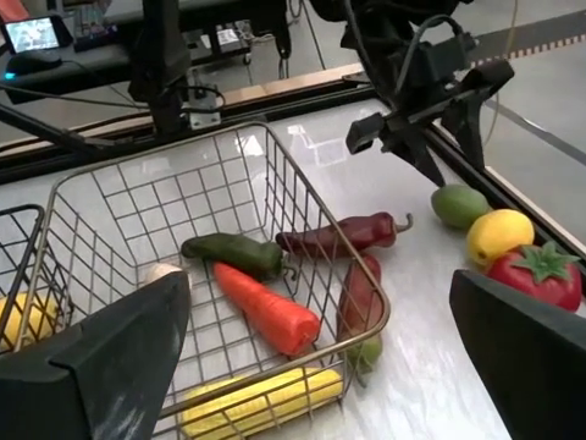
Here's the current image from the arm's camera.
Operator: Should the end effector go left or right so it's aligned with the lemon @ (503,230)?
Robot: right
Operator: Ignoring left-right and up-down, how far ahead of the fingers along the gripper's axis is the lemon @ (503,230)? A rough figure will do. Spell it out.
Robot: twenty-four centimetres
